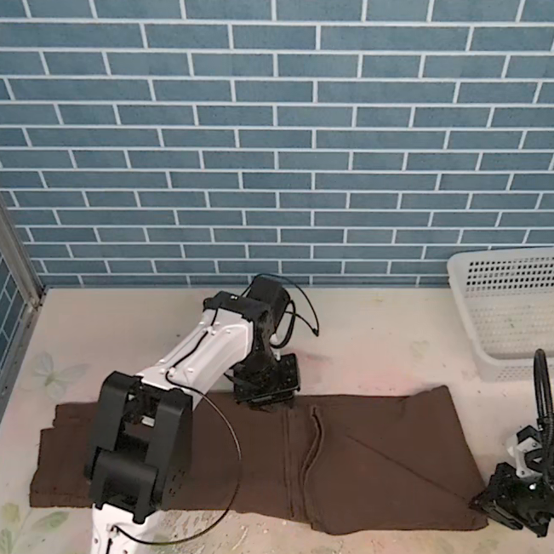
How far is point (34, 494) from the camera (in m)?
0.91
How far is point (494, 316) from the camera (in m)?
1.19
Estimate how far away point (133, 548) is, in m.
0.63
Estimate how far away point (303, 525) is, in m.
0.92
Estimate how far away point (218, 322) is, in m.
0.75
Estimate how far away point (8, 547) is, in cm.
90.4
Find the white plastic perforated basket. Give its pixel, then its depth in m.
(528, 313), 1.199 m
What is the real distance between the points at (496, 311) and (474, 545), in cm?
47.4
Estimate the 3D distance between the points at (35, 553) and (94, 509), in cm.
34.4
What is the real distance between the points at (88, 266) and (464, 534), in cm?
85.0
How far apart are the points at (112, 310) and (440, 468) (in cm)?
68.8
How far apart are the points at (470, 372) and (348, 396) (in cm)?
22.8
